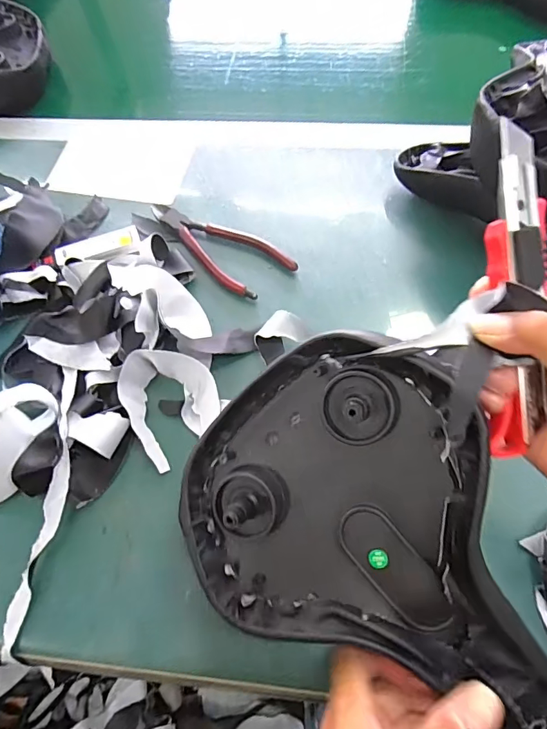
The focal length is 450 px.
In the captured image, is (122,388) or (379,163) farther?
(379,163)

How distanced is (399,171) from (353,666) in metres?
0.410

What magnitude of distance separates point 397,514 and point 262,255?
27.1 cm

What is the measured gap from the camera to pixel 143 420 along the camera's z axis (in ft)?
1.162

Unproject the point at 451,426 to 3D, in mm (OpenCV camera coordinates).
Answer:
(87, 30, 220)

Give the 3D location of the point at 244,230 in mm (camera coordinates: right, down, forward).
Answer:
(-29, -135, 444)

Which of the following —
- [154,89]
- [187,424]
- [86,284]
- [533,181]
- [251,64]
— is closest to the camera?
[533,181]

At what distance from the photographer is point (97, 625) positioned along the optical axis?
0.978 ft

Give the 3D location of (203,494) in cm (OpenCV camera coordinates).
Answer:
(-4.3, 8.1, 27.9)

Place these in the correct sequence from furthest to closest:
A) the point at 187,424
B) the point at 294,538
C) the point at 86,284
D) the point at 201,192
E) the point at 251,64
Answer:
the point at 251,64
the point at 201,192
the point at 86,284
the point at 187,424
the point at 294,538

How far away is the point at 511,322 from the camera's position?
0.211 m

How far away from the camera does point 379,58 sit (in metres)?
0.588

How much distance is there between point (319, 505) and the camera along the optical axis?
265mm

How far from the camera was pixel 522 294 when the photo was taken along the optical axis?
222 millimetres

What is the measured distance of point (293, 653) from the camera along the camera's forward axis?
30.7cm

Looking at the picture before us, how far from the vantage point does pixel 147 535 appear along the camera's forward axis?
320mm

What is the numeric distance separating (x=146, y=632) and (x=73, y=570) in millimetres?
67

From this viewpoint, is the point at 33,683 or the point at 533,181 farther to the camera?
the point at 33,683

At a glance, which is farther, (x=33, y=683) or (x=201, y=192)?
(x=33, y=683)

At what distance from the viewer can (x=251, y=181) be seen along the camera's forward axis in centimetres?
47.9

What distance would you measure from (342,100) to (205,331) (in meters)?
0.381

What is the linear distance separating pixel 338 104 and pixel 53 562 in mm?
582

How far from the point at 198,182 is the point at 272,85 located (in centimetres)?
20.3
